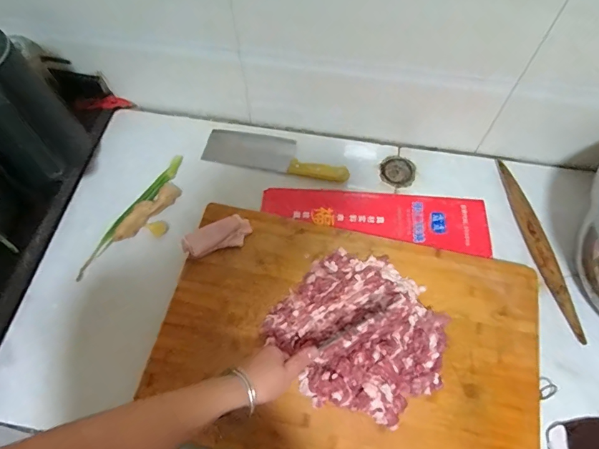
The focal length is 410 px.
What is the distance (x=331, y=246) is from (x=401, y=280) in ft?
0.417

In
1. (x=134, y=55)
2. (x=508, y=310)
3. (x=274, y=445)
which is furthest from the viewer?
(x=134, y=55)

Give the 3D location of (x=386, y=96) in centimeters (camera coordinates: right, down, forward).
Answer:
(15.4, -22.7, 73.0)

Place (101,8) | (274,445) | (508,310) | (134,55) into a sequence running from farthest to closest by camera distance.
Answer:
(134,55), (101,8), (508,310), (274,445)

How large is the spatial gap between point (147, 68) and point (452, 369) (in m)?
0.787

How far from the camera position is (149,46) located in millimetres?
810

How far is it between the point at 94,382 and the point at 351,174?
57.6cm

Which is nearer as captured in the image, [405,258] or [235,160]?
[405,258]

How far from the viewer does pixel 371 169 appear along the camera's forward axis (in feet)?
2.604

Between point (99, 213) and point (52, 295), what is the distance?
166mm

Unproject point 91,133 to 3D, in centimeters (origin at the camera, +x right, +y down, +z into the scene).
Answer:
(-41.0, -18.0, 81.7)

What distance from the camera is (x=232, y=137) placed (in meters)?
0.838

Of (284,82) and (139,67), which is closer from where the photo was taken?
(284,82)

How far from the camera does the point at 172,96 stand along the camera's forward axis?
2.853 feet

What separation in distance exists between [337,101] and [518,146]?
35.3 cm

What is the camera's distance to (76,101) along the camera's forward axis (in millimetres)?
819

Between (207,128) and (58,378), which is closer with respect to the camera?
(58,378)

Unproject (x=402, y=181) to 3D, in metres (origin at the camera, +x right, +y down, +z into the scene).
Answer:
(0.197, -0.081, 0.790)

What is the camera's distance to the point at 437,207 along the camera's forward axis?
2.493 ft

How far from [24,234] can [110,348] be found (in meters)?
0.249

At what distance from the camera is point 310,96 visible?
770mm

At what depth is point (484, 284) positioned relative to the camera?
0.661 meters

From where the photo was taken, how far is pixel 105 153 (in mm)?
833
